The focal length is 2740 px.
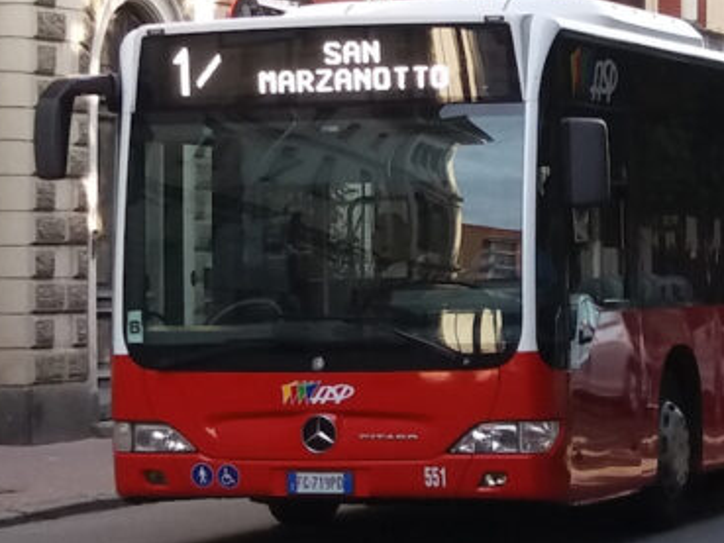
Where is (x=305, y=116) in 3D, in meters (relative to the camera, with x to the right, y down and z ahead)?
(-0.30, -0.82, 14.50)

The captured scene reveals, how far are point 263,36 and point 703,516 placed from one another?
183 inches

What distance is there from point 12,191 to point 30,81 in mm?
952

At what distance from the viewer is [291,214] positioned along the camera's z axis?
14386mm

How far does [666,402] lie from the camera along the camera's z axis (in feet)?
52.3

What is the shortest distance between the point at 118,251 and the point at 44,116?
0.87 meters

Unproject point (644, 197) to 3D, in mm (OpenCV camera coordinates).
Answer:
(1616, -426, 15665)

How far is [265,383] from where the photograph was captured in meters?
14.3

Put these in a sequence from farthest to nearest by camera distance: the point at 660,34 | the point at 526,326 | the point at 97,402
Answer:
the point at 97,402 → the point at 660,34 → the point at 526,326

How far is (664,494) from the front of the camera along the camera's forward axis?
1588 centimetres

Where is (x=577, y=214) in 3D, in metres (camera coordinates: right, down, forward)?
(1.14, -0.30, 14.46)

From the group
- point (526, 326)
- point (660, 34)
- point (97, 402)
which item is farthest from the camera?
point (97, 402)

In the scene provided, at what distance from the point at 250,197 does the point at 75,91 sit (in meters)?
1.12

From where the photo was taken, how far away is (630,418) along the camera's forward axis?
595 inches

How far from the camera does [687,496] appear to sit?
60.5 feet

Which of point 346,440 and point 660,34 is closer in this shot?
point 346,440

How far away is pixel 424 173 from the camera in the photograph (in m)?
14.2

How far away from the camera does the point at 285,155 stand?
14492 millimetres

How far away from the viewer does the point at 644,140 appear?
15.7m

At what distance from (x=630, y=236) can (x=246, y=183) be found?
7.55 ft

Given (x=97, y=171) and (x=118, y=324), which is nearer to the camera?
(x=118, y=324)

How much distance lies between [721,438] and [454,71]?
3789 millimetres

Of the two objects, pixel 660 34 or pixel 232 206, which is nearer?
pixel 232 206
